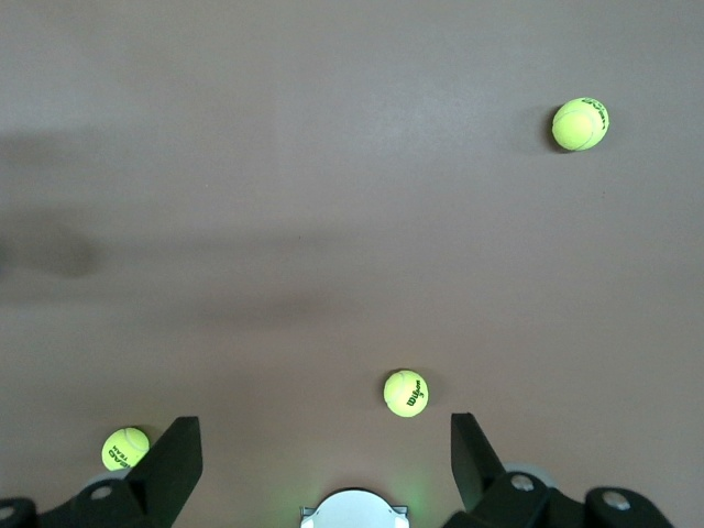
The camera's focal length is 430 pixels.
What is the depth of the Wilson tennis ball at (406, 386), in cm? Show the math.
Physical size ≈ 7.0 cm
Edge pixels: (406, 370), (406, 417)
Size in the image = 417 - 370 = 47 px
Distance = focal length * physical size / size in the image = 430 * 7.0 / 47 = 64.0 cm
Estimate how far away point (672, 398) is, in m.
0.693
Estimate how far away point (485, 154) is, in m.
0.605
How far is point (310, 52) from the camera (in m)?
0.574
